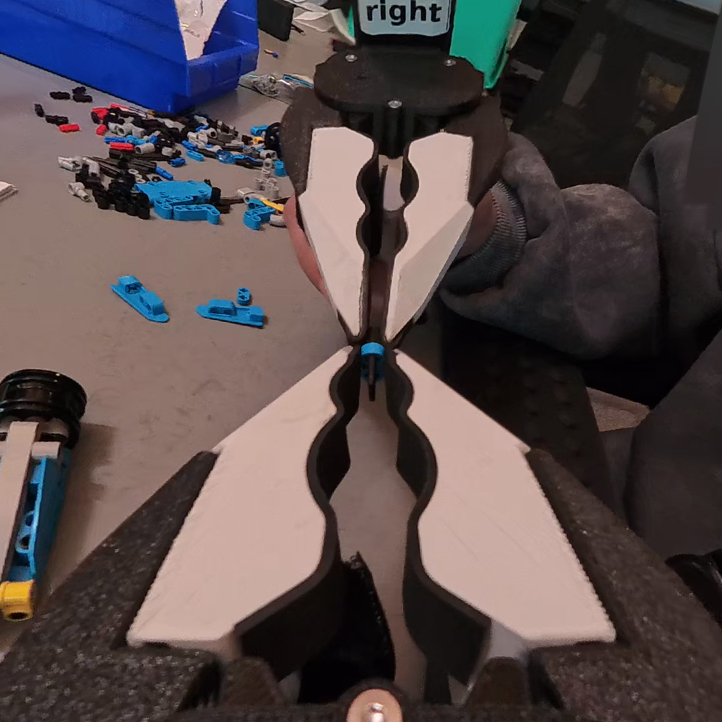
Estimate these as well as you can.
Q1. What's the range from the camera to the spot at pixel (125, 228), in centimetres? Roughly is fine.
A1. around 35 centimetres

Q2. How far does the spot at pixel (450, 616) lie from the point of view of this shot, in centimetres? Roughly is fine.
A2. around 7 centimetres

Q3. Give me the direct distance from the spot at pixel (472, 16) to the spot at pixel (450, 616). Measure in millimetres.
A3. around 1492 millimetres

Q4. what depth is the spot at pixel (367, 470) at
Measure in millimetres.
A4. around 243 millimetres

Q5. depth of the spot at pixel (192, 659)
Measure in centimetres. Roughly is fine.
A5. around 6 centimetres

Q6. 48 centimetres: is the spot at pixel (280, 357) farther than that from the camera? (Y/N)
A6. N

